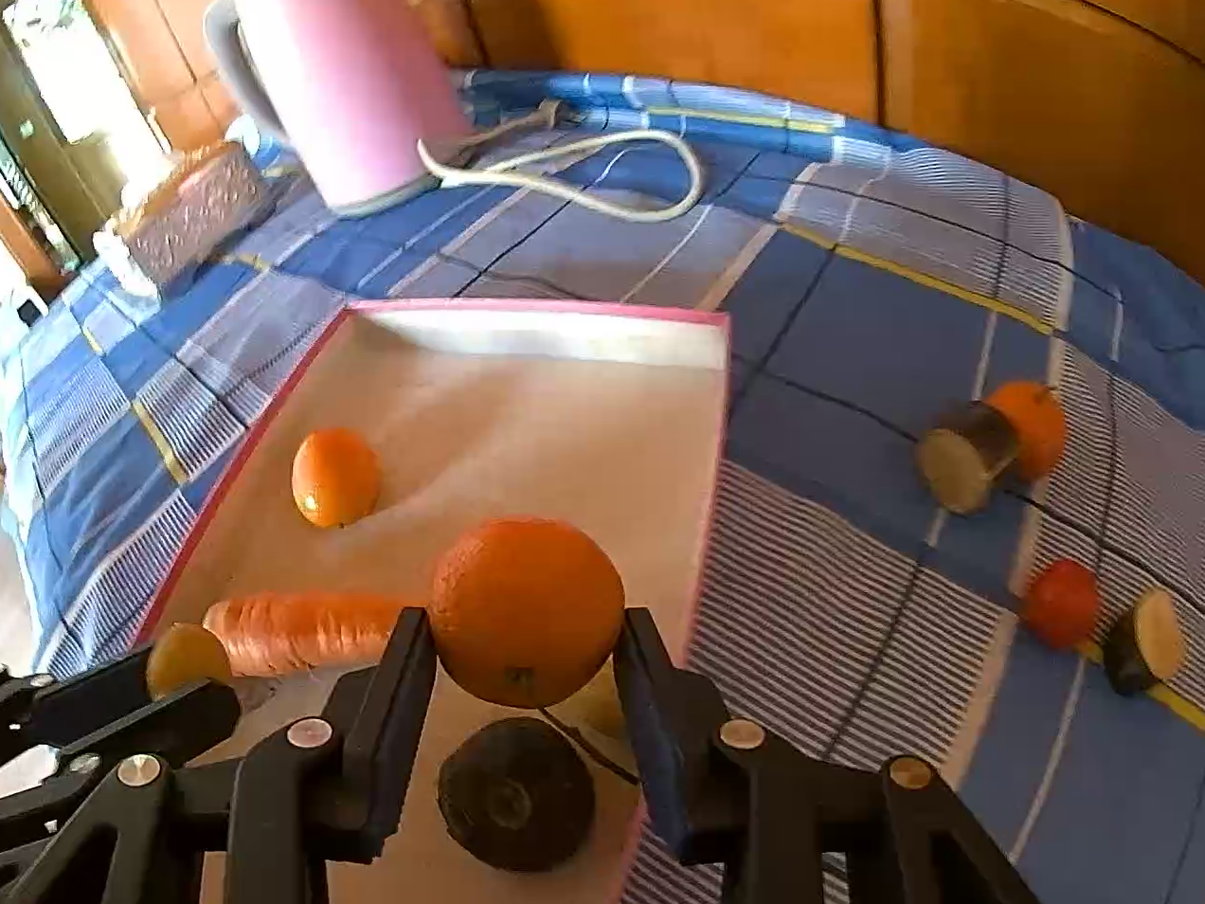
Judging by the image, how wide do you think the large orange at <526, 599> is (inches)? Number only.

1.5

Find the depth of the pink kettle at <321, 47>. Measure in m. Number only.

0.328

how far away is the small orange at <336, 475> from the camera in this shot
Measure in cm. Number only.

21.2

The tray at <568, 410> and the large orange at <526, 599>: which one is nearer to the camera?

large orange

